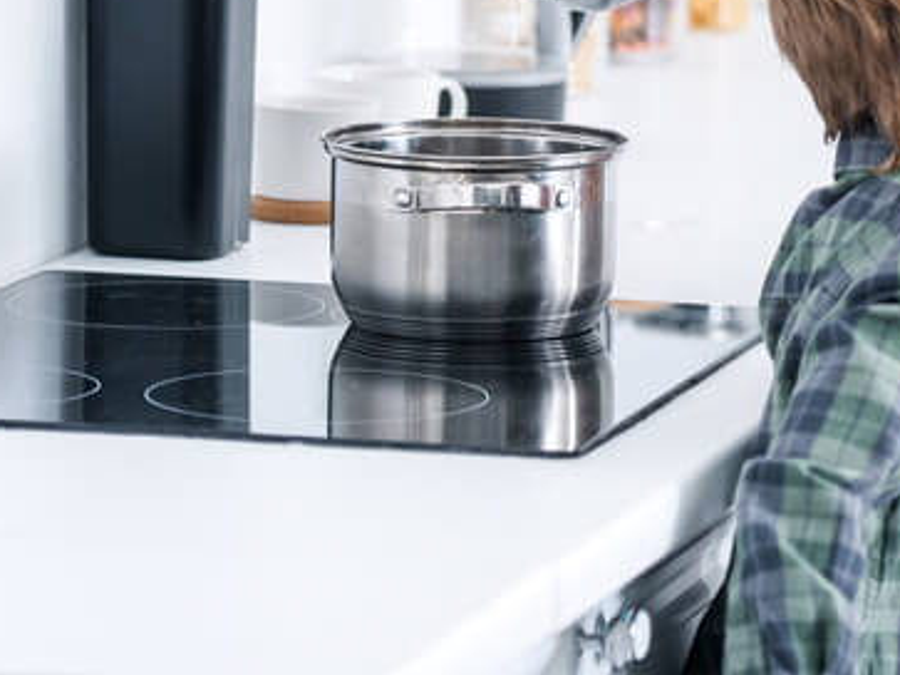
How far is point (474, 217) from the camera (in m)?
3.099
